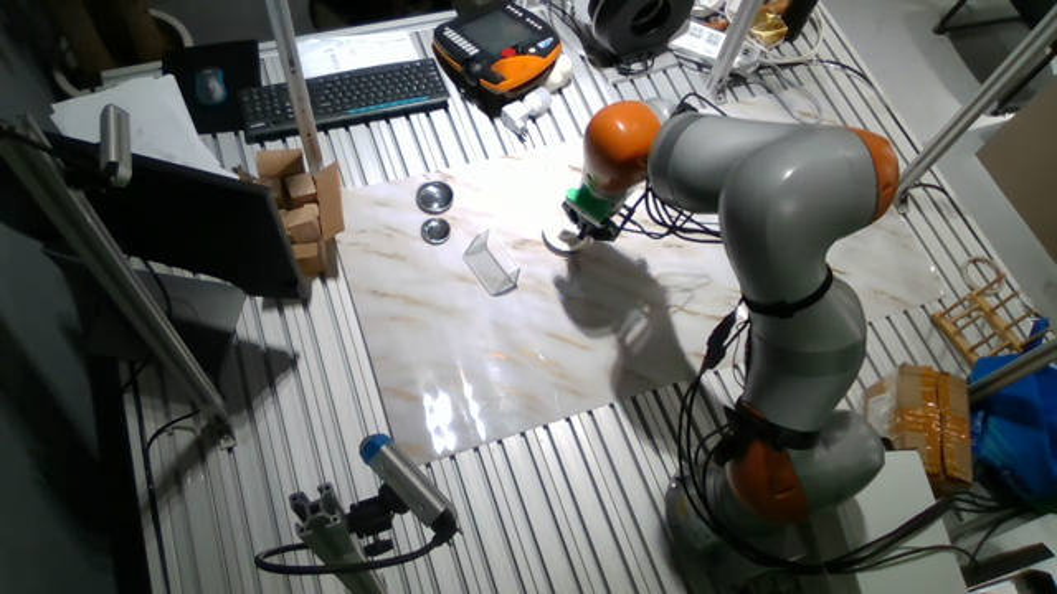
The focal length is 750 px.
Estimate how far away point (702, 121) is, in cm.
99.6
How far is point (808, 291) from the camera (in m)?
0.85
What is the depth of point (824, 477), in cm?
95.4
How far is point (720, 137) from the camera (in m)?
0.97
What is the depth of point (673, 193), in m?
1.02
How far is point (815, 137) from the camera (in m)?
0.85
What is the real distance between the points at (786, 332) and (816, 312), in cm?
4.5
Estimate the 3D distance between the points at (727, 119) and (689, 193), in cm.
10.8
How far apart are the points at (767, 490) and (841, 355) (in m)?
0.20
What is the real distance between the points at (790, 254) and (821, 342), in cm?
13.1
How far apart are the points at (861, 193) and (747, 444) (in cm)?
34.7
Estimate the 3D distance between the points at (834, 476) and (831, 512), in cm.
5.2
